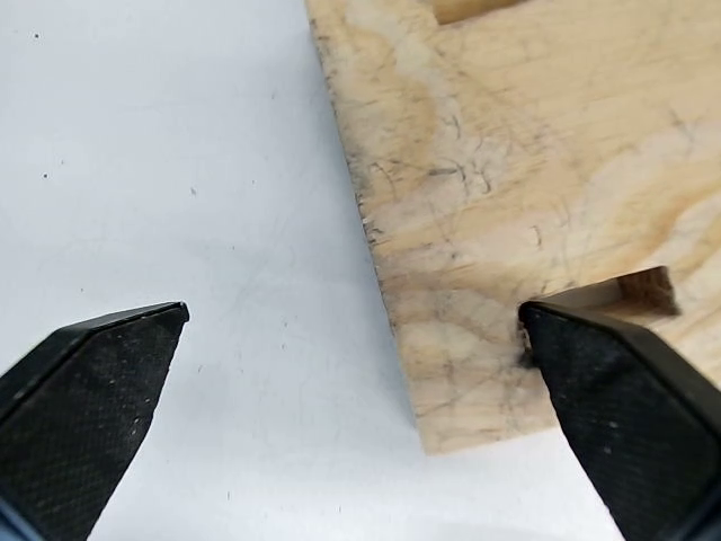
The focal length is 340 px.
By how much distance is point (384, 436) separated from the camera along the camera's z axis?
0.370ft

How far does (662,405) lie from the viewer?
0.177 ft

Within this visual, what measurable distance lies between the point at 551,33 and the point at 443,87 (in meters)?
0.03

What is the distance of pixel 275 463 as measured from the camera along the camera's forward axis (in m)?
0.12

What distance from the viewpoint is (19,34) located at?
132 mm

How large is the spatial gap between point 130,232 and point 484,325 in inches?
4.94

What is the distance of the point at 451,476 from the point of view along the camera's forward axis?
10.7 centimetres

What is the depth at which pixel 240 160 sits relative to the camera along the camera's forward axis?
0.12 m

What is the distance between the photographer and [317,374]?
0.12 meters

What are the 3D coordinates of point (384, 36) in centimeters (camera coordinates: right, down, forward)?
(0.7, -6.5, 8.7)

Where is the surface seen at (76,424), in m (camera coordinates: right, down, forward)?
(-0.050, 0.024, 0.061)

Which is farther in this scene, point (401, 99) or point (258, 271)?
point (258, 271)

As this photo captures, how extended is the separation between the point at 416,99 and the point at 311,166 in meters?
0.05

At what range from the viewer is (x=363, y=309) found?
0.384 ft

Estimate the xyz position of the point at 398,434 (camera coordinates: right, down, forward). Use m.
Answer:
(0.014, 0.047, 0.112)

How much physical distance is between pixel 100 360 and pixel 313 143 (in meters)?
0.09

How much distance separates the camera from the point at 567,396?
76 mm

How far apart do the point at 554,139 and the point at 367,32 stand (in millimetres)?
55

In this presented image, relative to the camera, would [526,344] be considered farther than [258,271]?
No

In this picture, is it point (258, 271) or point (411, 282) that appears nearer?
point (411, 282)
